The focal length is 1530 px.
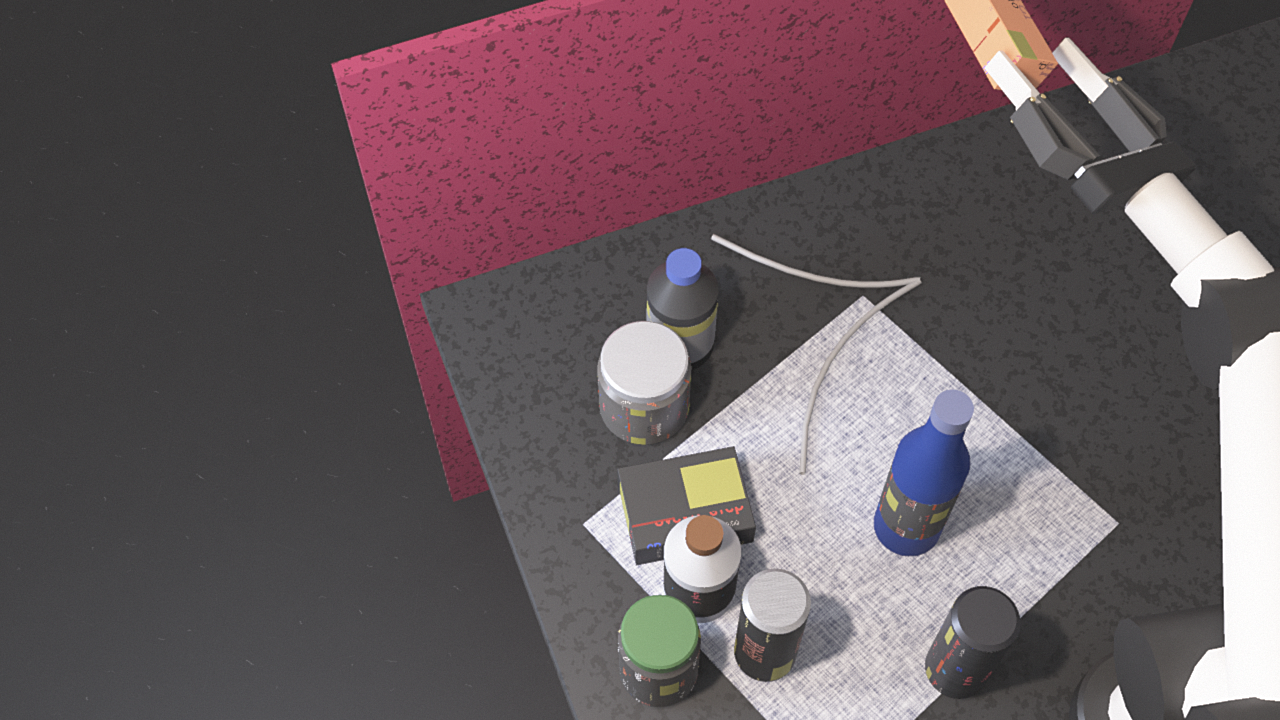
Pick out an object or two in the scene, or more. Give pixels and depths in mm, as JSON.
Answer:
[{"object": "bottle", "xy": [685, 302], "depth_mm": 1332}]

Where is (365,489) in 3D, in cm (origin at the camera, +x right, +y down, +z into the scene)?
(-42.1, 19.9, 234.1)

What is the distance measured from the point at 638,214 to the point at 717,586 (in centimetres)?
70.7

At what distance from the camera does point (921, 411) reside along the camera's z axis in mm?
1403

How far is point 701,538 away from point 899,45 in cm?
77.2

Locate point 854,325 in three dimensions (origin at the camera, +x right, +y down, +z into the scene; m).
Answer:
(0.203, -0.033, 1.441)

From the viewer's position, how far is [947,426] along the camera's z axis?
1.14m

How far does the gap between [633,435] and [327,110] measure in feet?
4.97

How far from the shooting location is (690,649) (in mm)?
1190

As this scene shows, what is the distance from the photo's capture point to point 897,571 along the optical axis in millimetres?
1329

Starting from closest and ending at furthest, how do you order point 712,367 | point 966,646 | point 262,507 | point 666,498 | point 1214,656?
point 1214,656 < point 966,646 < point 666,498 < point 712,367 < point 262,507

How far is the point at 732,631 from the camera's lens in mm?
1303

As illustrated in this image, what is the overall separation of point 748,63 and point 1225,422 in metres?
0.71

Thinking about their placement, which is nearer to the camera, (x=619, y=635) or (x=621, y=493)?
(x=619, y=635)

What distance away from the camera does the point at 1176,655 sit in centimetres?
108.4

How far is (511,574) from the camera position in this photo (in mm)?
2274

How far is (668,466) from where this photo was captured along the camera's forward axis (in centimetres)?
133.7

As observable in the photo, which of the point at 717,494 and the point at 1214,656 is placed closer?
the point at 1214,656
